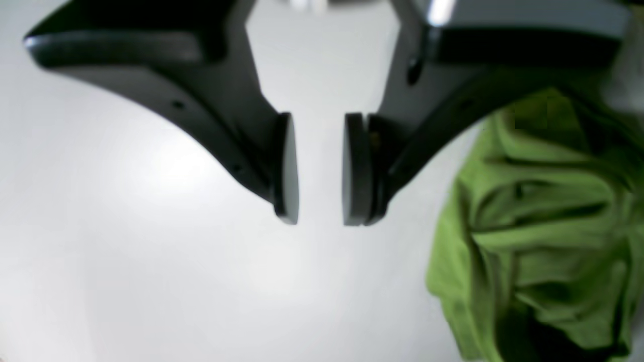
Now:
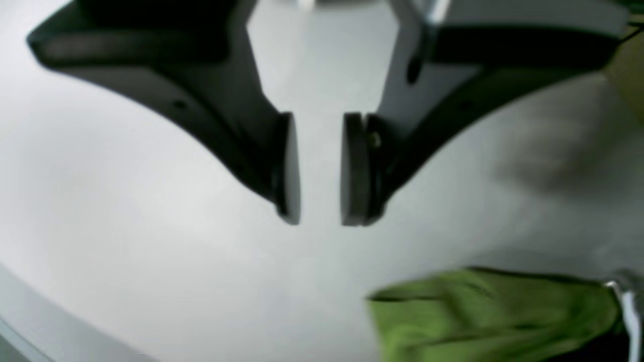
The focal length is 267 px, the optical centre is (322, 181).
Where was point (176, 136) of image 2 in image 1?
[337, 239]
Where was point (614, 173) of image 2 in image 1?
out of view
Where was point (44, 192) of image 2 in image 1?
[234, 319]
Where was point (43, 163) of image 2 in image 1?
[230, 294]
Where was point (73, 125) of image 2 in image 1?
[252, 256]
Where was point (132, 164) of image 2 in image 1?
[305, 273]
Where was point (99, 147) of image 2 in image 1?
[276, 268]
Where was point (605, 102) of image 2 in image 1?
out of view
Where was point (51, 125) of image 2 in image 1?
[233, 262]
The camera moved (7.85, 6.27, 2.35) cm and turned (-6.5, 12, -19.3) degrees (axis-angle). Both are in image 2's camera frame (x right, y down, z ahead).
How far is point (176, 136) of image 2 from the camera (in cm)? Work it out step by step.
In image 1: (337, 239)
Lens distortion: small
Corrected for the turn = (337, 239) rotated by (6.5, -12, 19.3) degrees = (267, 201)
Disparity in x = 267 - 176 = 91 px
Pixels from centre = 267 - 322 = -55 px
Depth = (focal length · move right - pixels from centre · move ahead) / disparity = (267 · 7.85 - (-55) · 2.35) / 91 = (2095.95 - (-129.25)) / 91 = 2225.2 / 91 = 24.5 cm
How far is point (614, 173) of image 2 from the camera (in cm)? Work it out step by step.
In image 1: out of view, so can't triangulate
Depth by eye ≈ 23.5 cm
